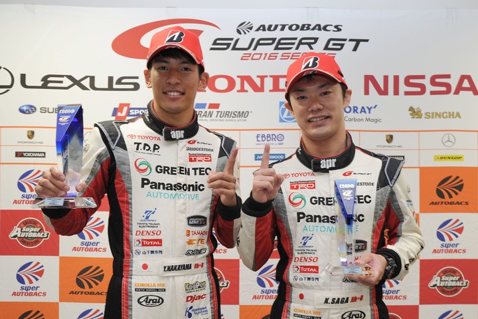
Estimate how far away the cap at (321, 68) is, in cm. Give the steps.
Endpoints: (285, 85), (343, 73)
Actual span ≈ 16.7 cm
Span in the image = √((343 - 285)² + (85 - 73)²) = 59 px
Focal length ≈ 500 px
Distance = focal length × actual span / span in the image = 500 × 16.7 / 59 = 141.5 cm
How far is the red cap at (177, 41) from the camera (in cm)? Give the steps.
Endpoints: (147, 55), (203, 55)
Actual span ≈ 16.4 cm
Span in the image = 203 - 147 = 56 px
Distance = focal length × actual span / span in the image = 500 × 16.4 / 56 = 146.4 cm
